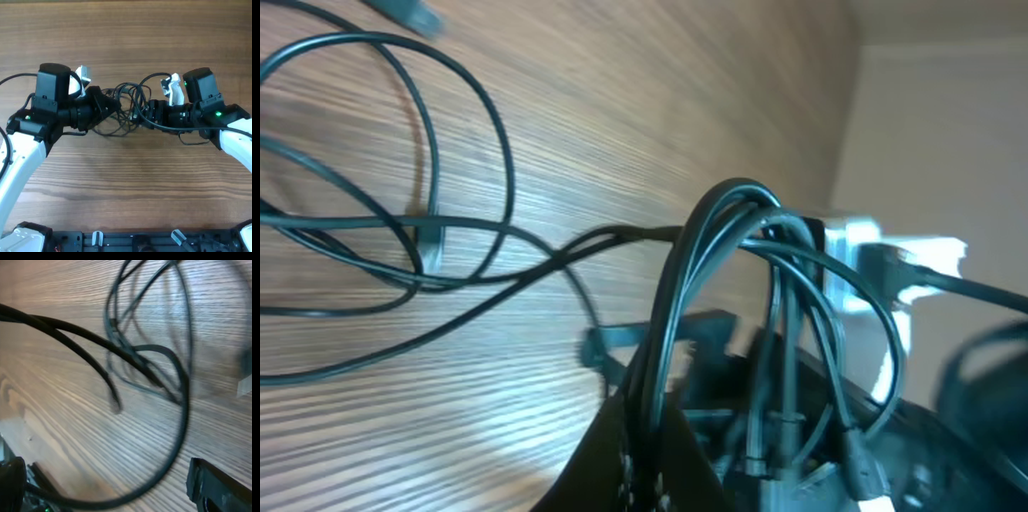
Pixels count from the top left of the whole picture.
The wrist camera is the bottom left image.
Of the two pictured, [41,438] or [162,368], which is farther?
[41,438]

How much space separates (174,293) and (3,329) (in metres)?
0.548

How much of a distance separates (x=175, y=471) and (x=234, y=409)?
89mm

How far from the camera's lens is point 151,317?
23.0cm

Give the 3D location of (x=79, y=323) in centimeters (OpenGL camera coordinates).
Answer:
(-6.8, 9.1, -32.5)

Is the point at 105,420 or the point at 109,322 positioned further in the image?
the point at 105,420

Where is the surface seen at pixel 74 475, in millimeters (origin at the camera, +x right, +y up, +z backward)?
(-88, -153, -382)

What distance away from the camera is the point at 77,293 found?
321 mm

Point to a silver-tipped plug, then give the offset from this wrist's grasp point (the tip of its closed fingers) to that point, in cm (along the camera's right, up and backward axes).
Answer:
(247, 377), offset (9.6, 4.1, -7.8)

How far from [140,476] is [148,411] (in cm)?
8.1

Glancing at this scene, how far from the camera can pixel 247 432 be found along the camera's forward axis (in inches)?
6.95

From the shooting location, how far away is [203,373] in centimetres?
19.7

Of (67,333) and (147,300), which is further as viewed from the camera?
(67,333)

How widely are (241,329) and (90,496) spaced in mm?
313

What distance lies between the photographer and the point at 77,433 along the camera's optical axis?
14.17 inches

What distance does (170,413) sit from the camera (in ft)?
0.741

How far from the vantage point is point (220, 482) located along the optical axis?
74mm

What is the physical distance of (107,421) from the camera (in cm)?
30.0
